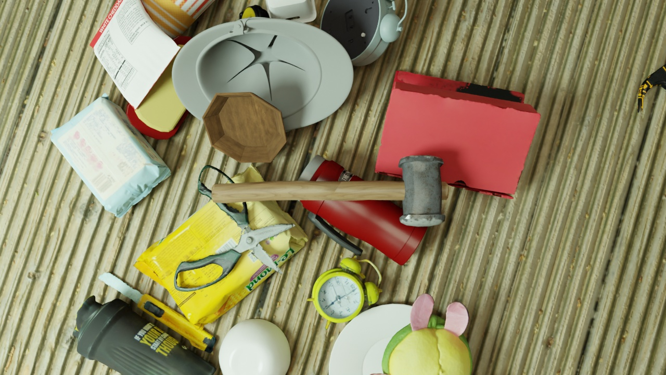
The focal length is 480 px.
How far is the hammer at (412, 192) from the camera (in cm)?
66.7
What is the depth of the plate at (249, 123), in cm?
72.5
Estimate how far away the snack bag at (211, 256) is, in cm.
74.7
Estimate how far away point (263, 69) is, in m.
0.679
